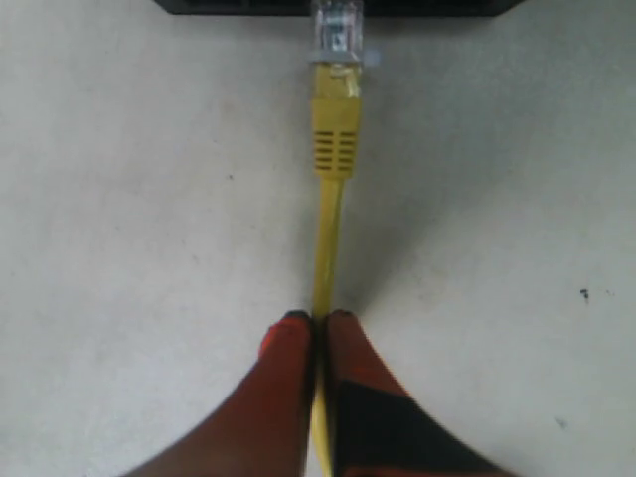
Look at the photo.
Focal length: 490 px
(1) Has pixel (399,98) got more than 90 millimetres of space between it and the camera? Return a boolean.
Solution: true
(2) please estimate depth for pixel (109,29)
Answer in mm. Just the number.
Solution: 123
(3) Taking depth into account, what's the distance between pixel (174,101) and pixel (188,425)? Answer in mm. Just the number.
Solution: 90
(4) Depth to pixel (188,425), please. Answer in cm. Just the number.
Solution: 14.1
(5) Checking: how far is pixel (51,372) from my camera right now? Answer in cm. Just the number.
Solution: 13.7
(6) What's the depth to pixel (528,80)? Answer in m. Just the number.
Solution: 0.128
